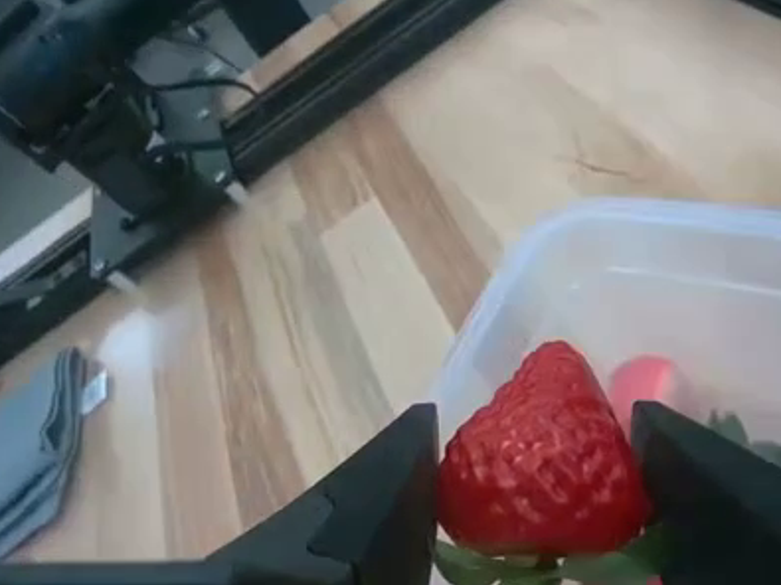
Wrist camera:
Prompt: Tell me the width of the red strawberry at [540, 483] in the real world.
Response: 2.9 centimeters.

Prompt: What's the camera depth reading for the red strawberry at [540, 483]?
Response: 8.7 centimeters.

